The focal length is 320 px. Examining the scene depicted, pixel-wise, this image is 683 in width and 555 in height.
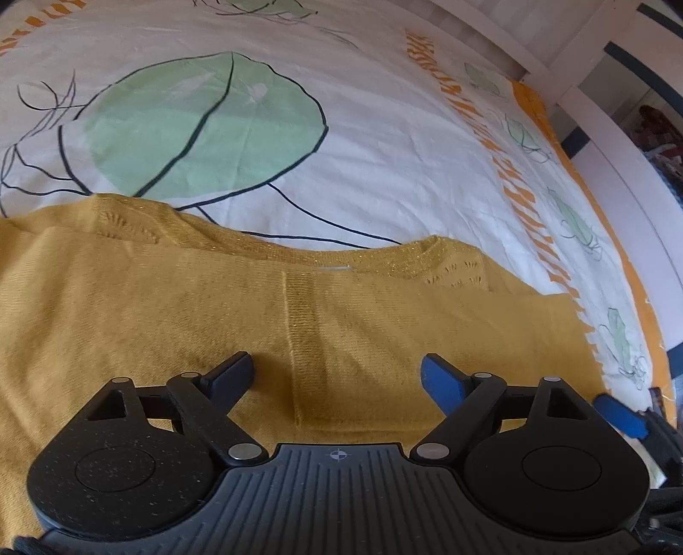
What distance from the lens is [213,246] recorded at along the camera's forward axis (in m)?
0.163

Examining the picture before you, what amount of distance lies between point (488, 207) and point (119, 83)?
1.345ft

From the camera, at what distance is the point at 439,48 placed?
0.702 meters

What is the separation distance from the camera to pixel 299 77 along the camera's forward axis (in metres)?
0.310

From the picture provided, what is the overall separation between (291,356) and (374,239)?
107mm

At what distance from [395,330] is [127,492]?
0.157m

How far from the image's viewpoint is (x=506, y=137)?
1.761 feet

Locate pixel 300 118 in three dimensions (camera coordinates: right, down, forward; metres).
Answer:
(-0.034, -0.153, 0.263)

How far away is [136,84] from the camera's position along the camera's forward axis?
21.3cm

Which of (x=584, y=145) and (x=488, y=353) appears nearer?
(x=488, y=353)

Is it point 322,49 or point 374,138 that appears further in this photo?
point 322,49

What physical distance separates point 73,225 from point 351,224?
181mm

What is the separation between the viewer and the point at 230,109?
236 mm

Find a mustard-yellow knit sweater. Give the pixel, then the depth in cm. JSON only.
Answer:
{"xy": [299, 308], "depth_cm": 16.4}

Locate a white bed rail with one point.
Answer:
[592, 117]

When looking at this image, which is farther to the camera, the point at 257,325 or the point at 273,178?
the point at 273,178

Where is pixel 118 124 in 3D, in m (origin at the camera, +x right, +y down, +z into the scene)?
(-0.175, -0.127, 0.183)

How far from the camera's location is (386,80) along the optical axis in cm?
39.8

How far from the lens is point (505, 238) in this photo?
12.07 inches
